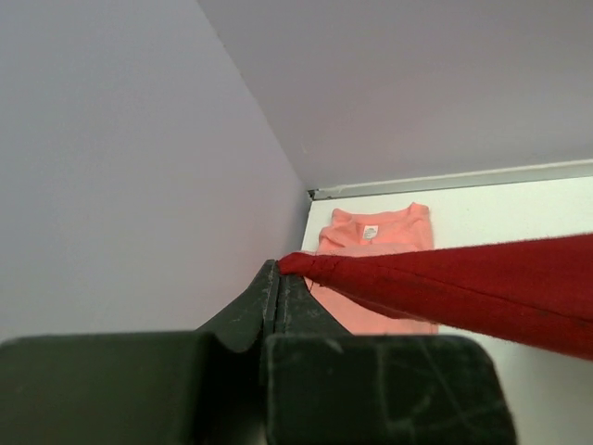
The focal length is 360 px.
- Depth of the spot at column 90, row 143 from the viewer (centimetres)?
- 34.8 cm.
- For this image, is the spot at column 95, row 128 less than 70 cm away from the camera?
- Yes.
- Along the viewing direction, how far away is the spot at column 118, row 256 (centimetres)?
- 36.9 cm.
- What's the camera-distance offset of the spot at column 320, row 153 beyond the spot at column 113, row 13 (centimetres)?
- 33.2 cm.
